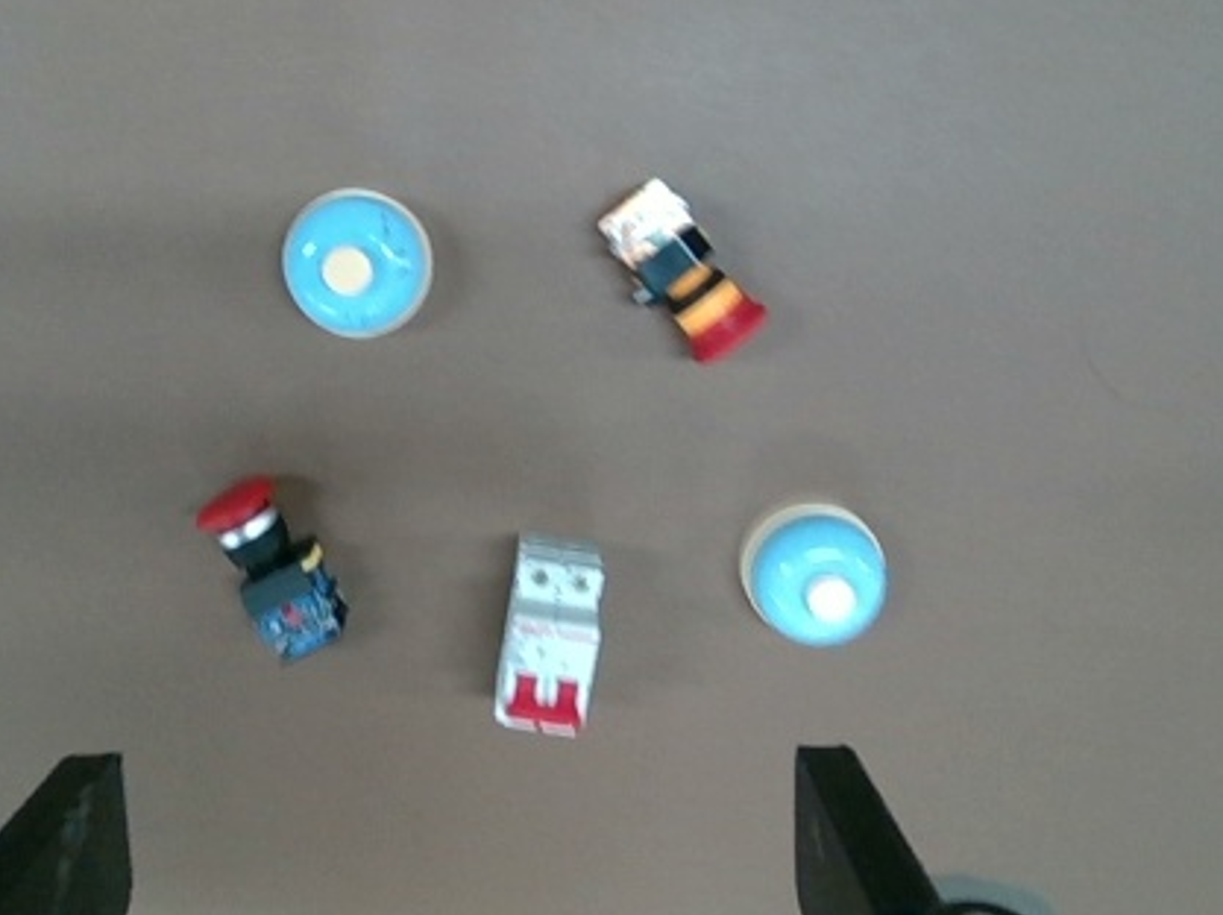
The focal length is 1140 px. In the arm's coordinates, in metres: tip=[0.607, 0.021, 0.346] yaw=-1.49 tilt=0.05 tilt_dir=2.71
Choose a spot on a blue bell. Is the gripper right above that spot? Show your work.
Blue bell: at (810, 573)
Spot straight below the gripper: (519, 368)
Error right in the image: about 0.125 m
Error up in the image: about -0.086 m
Image right, in the arm's axes = (cos(yaw), sin(yaw)) = (cos(-1.49), sin(-1.49)) = (0.081, -0.997)
Image up, in the arm's axes = (-sin(yaw), cos(yaw)) = (0.997, 0.081)
Move = error right * image right + error up * image up = 0.125 * (0.081, -0.997) + (-0.086) * (0.997, 0.081) = (-0.076, -0.132) m
Goal = tip + move = (0.607, 0.021) + (-0.076, -0.132) = (0.531, -0.111) m
Distance to move = sqrt((-0.076)^2 + (-0.132)^2) = 0.152 m
Lined up (within 0.02 m)? 0.152 >= 0.02, so no
